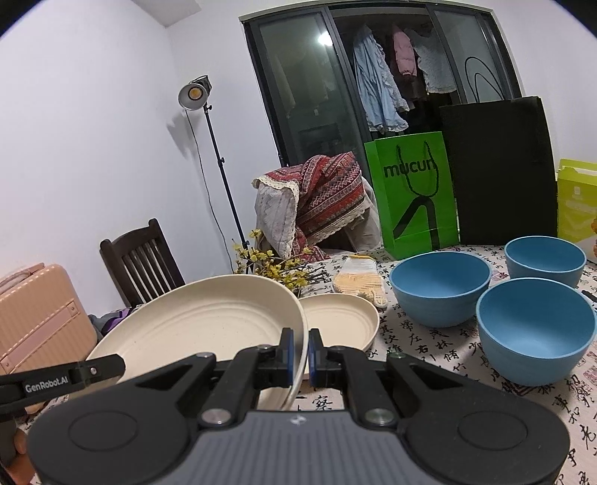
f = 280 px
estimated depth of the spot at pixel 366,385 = 0.07 meters.
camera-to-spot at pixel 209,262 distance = 1.80 meters.
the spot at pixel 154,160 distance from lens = 1.29 meters.
